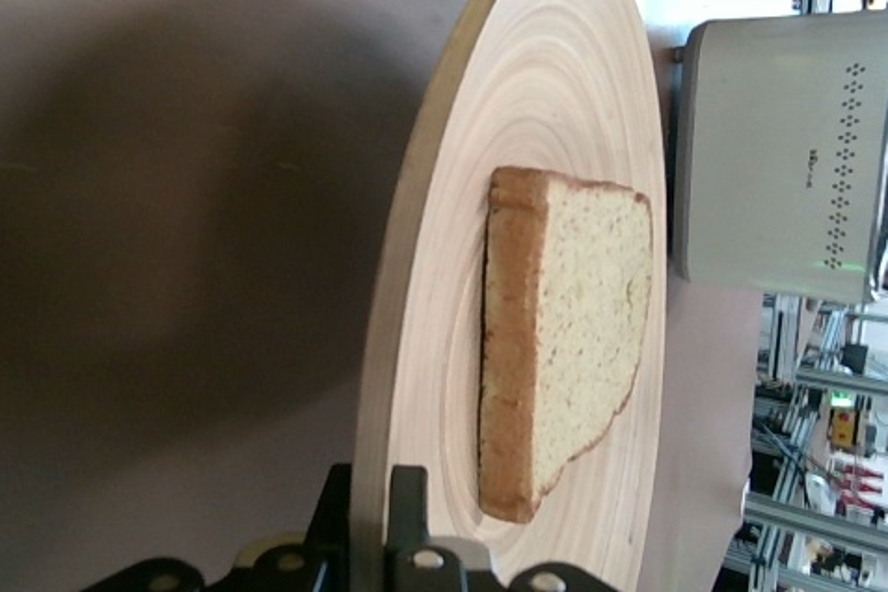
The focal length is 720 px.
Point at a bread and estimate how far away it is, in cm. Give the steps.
Pixel: (566, 241)
Opposite edges: (555, 483), (574, 178)
Size in pixels = sqrt((574 - 555)^2 + (483 - 178)^2) = 306 px
Real size ≈ 10.4 cm
Depth = focal length * real size / size in pixels = 720 * 10.4 / 306 = 24.5 cm
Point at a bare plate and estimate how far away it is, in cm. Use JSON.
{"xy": [546, 79], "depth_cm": 23.6}
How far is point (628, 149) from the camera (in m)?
0.302
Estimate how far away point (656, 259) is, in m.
0.328
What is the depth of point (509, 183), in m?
0.218
